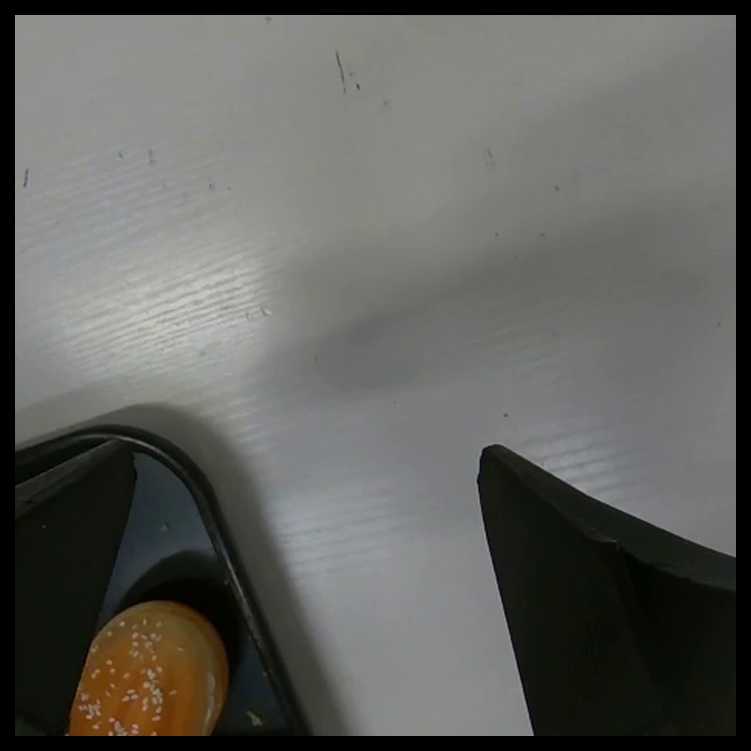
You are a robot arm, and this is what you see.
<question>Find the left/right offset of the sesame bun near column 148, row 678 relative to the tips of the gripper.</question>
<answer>left: 55 millimetres</answer>
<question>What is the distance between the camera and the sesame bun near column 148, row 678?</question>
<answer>206 millimetres</answer>
